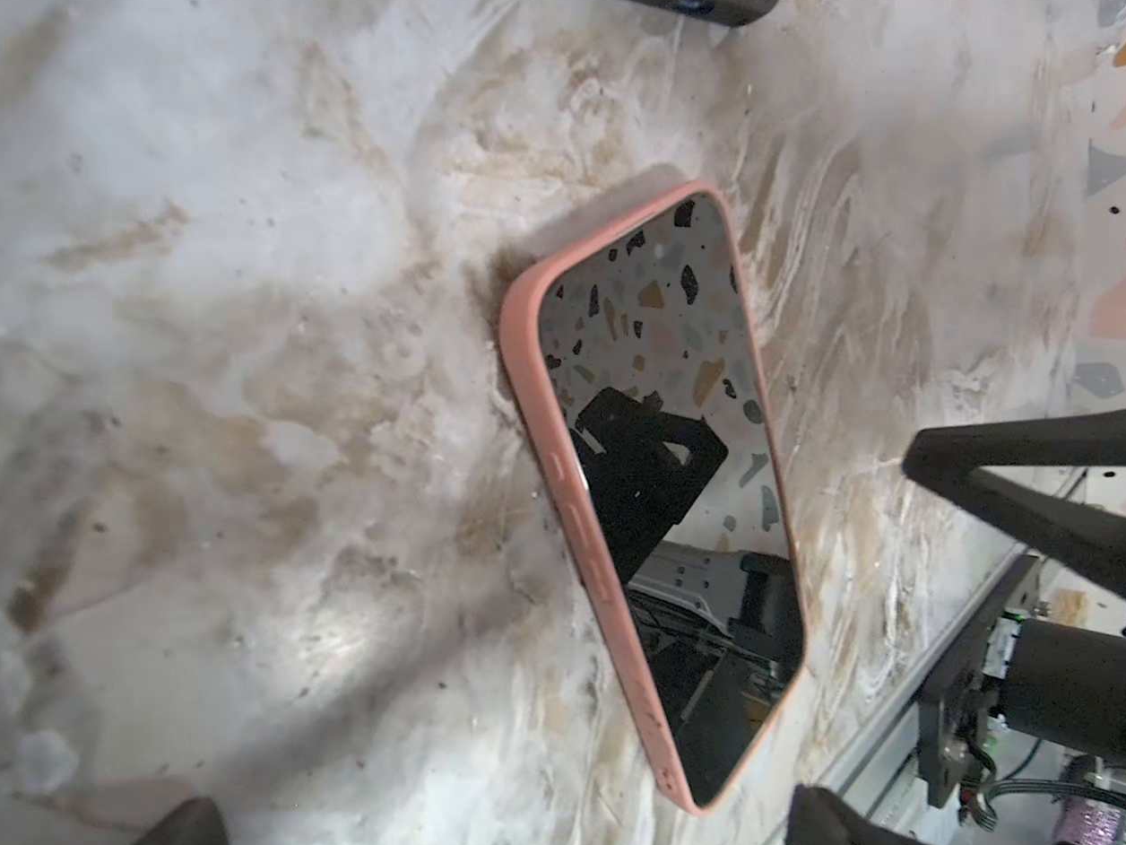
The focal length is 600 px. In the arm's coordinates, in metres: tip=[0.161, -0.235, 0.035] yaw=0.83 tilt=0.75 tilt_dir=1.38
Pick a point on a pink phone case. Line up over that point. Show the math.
Pink phone case: pixel (523, 357)
Where the gripper would land: (398, 755)
Gap right in the image ≈ 0.024 m
Gap up in the image ≈ 0.072 m
Image right, in the arm's axes = (cos(yaw), sin(yaw)) = (cos(0.83), sin(0.83)) = (0.675, 0.738)
Image up, in the arm's axes = (-sin(yaw), cos(yaw)) = (-0.738, 0.675)
Move = gap right · image right + gap up · image up = 0.024 · (0.675, 0.738) + 0.072 · (-0.738, 0.675) = (-0.037, 0.066) m
Target = tip + move = (0.161, -0.235) + (-0.037, 0.066) = (0.124, -0.169) m
Distance to move = √((-0.037)² + 0.066²) = 0.076 m
Lined up to begin with (within 0.02 m)? 0.076 ≥ 0.02, so no
